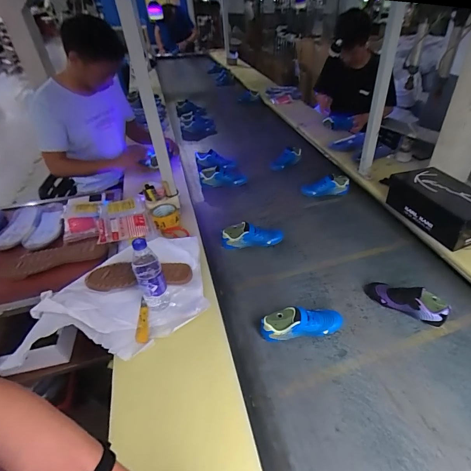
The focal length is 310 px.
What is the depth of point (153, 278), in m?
0.733
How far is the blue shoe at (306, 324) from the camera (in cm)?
82.1
